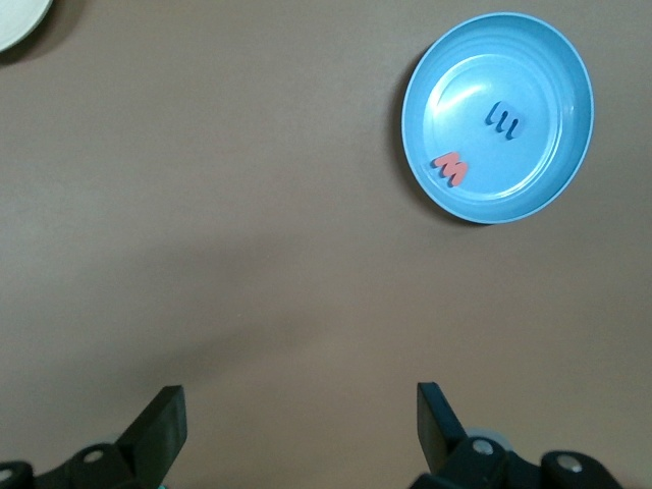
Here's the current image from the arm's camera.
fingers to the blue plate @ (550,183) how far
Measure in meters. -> 0.365
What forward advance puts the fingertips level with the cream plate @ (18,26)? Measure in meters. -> 0.200
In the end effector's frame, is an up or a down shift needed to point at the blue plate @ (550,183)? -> up
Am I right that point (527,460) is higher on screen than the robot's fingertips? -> no
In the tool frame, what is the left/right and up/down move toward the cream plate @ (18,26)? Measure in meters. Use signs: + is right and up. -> -0.251, 0.225
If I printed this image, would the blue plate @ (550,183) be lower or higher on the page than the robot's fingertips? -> higher
